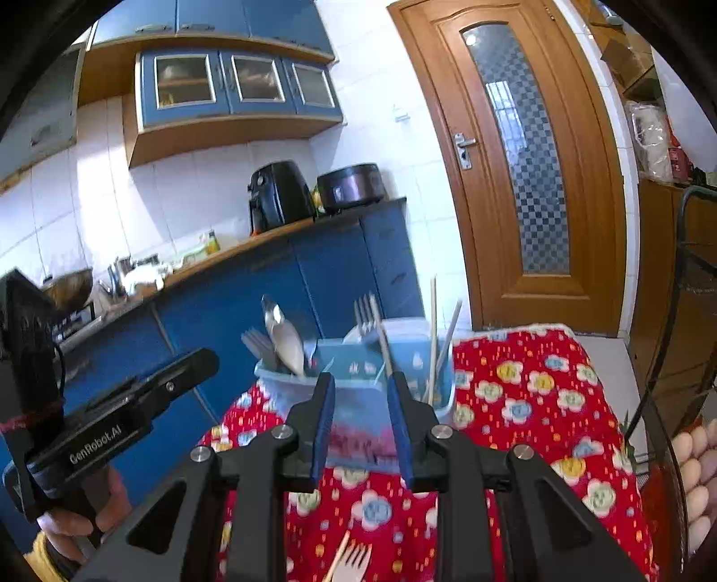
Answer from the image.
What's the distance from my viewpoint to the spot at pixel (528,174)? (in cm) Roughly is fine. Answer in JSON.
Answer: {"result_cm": 96}
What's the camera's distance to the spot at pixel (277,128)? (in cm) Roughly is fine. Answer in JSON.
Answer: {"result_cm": 111}
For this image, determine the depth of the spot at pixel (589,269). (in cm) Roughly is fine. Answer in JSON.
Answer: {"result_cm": 95}
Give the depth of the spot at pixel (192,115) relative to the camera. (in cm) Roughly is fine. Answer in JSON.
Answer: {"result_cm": 66}
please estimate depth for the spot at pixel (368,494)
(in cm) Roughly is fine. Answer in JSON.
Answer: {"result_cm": 23}
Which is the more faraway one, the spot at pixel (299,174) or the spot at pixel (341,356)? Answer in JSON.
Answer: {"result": "spot at pixel (299,174)"}
